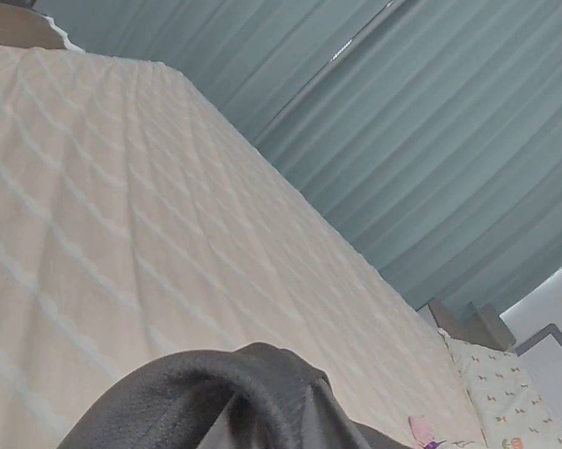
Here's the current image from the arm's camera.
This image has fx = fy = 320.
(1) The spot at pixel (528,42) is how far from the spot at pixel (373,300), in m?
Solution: It's about 1.404 meters.
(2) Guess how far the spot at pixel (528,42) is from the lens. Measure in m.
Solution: Maybe 1.129 meters.
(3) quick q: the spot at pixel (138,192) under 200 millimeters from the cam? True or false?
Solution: false
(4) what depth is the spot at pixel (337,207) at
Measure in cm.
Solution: The depth is 156.7 centimeters.
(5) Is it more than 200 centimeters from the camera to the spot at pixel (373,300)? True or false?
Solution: false
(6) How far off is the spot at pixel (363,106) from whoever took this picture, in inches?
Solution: That's 54.3 inches.
